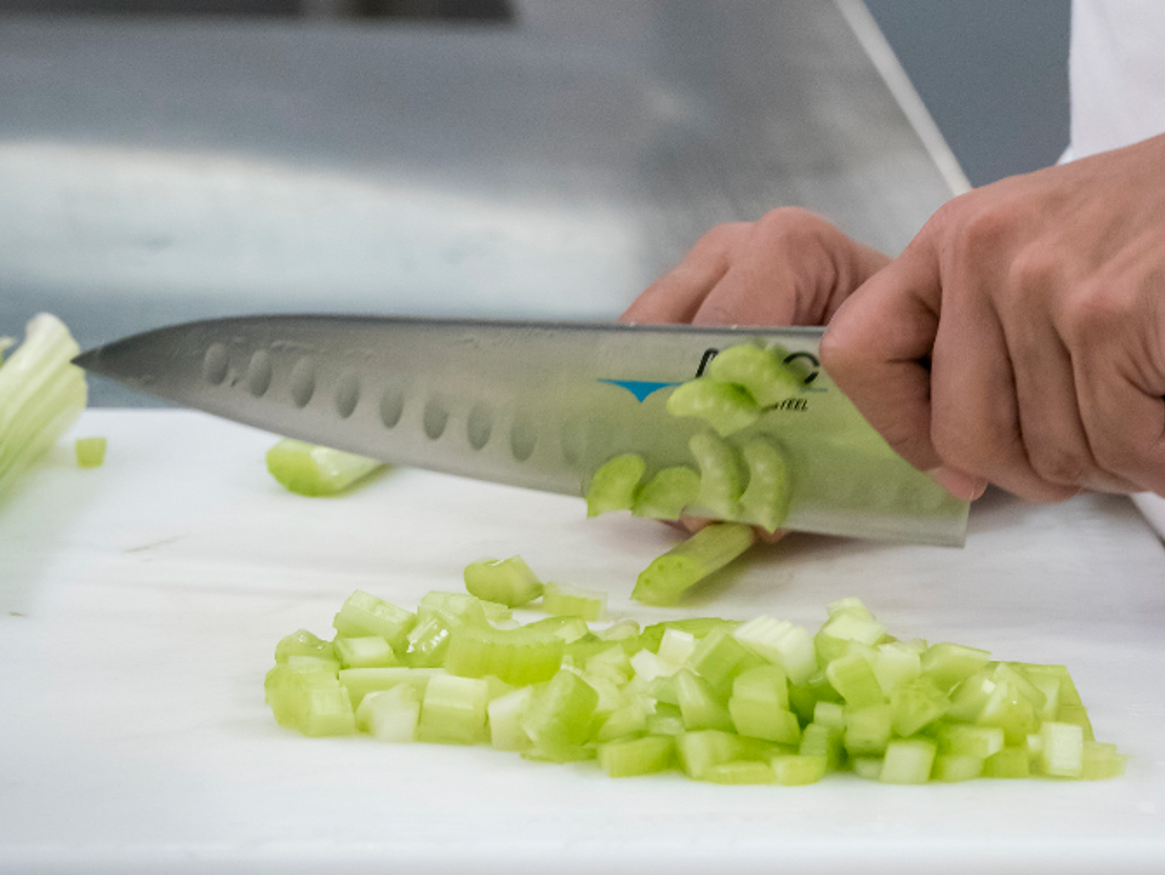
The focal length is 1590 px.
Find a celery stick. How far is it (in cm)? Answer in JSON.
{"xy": [691, 562], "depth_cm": 38.7}
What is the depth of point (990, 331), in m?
0.33
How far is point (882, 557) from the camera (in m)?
0.42
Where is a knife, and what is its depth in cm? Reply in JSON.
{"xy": [828, 440], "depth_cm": 39.5}
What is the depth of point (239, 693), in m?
0.34
